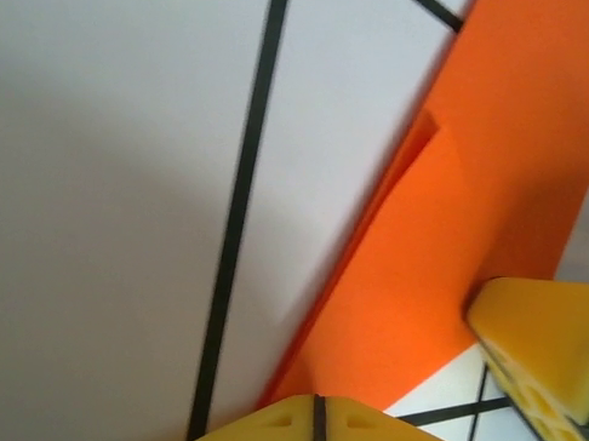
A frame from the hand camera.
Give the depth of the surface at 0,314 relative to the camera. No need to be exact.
The depth of the surface at 0,314 is 0.06 m.
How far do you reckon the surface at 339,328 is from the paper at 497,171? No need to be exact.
The paper at 497,171 lies at a distance from the surface at 339,328 of about 0.07 m.
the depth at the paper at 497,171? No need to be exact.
Judging by eye, the paper at 497,171 is 0.13 m from the camera.
